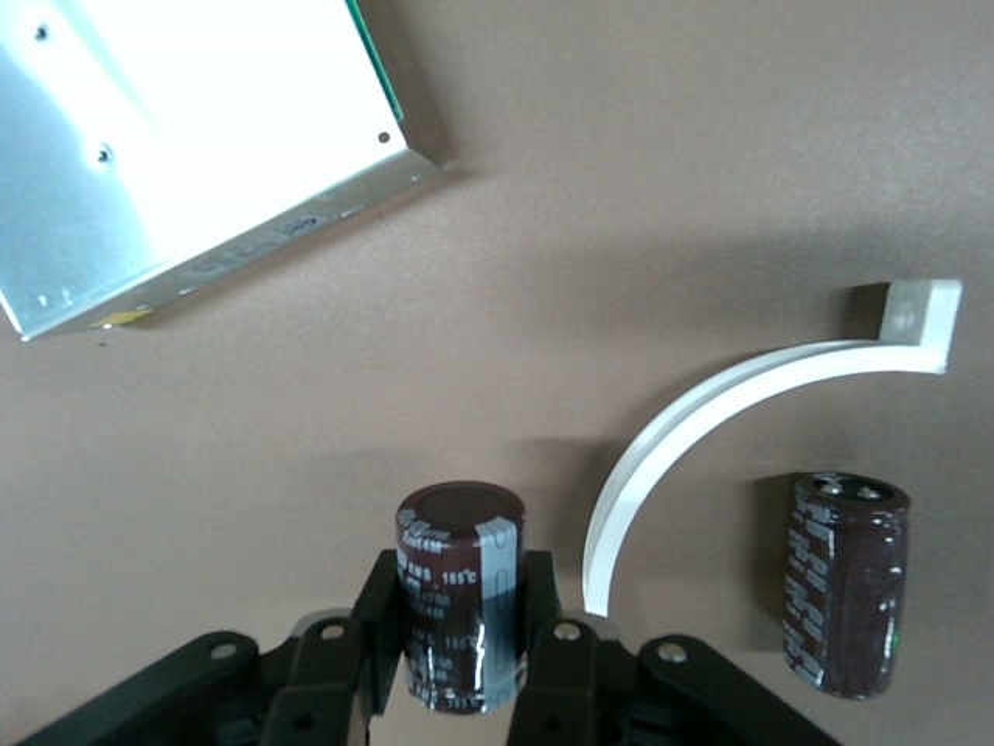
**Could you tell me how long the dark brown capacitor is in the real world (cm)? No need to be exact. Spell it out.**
five centimetres

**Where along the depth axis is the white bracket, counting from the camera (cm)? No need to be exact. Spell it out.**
seventeen centimetres

